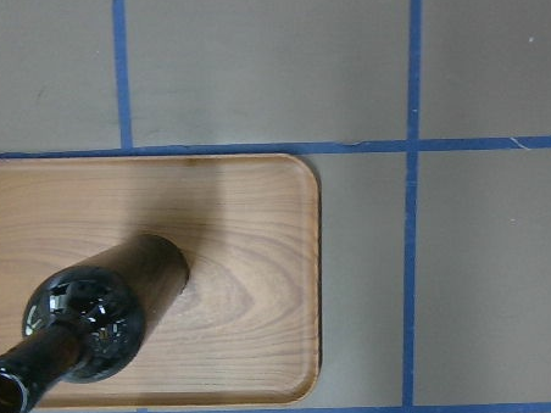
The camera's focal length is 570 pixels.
Estimate depth: point 365,312. In inches, please.
=> 19.7
If I drew a straight line from point 488,158 to point 206,282, how long would it be, in inches?
=> 10.5
Need to know the nearer one: point 78,321 or point 488,158.
=> point 78,321
how far away is point 104,405 from the camera in this shot
In inches, please.
=> 20.4
How far from the camera would you say point 206,282 is, in inches?
=> 19.7
Tell me the distance from the camera to point 160,347. In inches, please.
=> 20.1
What's the depth to point 361,87, in inches?
=> 18.8
